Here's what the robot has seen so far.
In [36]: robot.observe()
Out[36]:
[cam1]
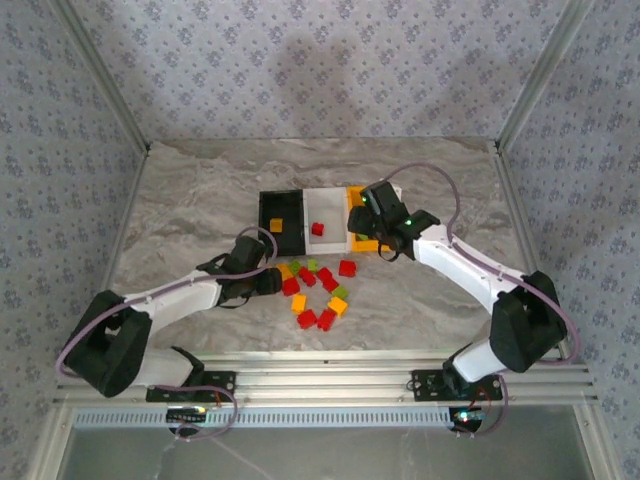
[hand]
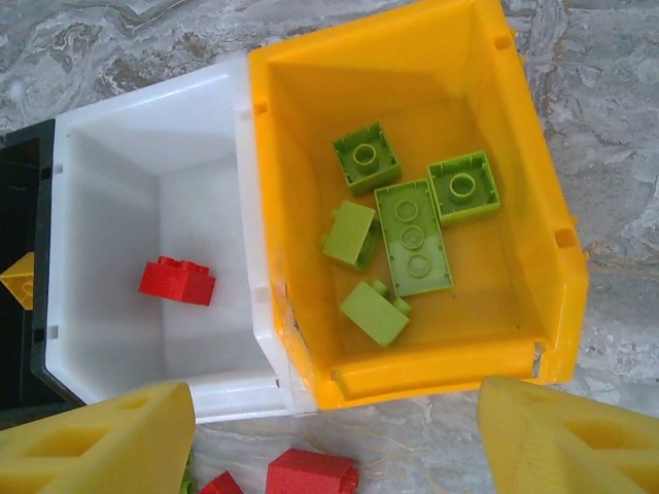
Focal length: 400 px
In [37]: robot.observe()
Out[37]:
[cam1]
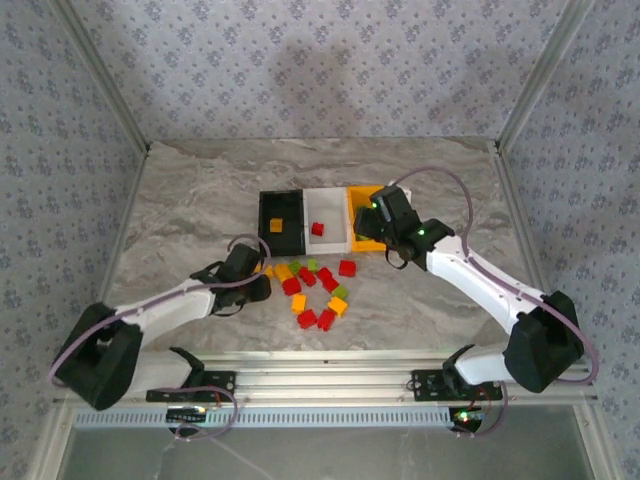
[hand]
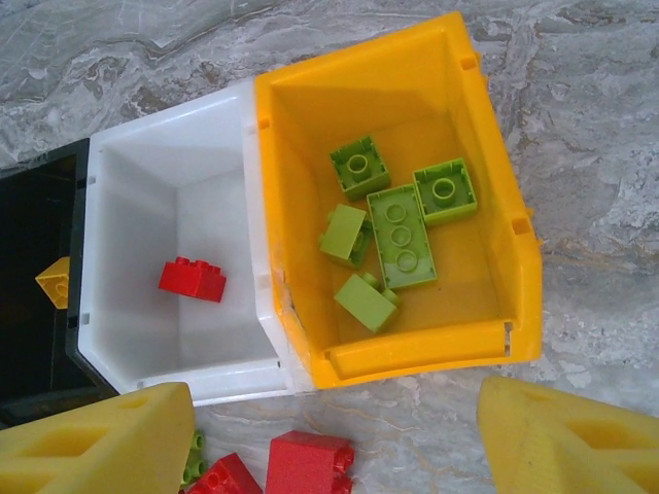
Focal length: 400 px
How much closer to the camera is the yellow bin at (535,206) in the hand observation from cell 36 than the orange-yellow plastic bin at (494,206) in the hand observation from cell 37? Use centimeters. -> 3.4
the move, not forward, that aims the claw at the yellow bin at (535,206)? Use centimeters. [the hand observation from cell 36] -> 8.0 to the right; 1.9 up
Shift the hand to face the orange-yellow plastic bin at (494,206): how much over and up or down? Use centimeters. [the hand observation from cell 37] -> 7.7 to the right; 0.8 up
